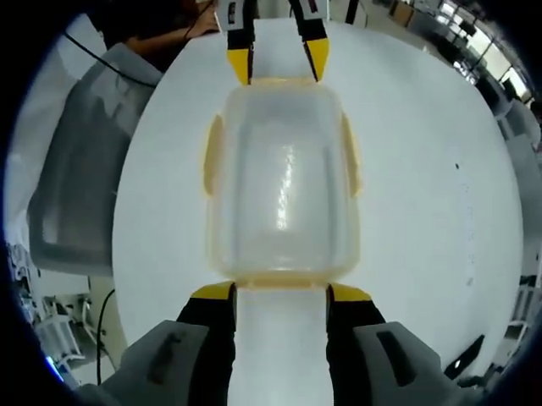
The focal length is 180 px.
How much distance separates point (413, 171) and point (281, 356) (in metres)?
0.289

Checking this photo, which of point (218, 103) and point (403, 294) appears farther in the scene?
point (218, 103)

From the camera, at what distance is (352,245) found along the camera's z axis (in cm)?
17.7

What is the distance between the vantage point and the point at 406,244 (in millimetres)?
173

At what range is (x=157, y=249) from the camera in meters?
0.184

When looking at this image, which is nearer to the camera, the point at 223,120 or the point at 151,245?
the point at 151,245

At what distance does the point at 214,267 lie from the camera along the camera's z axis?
17.9 centimetres

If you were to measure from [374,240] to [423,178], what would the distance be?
122 mm

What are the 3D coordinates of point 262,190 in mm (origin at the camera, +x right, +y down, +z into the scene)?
(-18, -16, 191)

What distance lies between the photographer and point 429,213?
0.587ft

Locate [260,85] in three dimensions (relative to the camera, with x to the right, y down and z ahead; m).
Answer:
(-0.027, -0.179, 0.224)

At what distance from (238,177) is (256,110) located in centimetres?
9.8

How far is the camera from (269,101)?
8.50 inches

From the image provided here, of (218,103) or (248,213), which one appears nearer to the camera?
(248,213)

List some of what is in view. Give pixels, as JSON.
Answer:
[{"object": "yellow latches", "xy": [210, 165]}]

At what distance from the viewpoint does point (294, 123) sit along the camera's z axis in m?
0.207

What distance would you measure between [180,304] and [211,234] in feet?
0.330

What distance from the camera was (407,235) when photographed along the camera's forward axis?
17.6cm
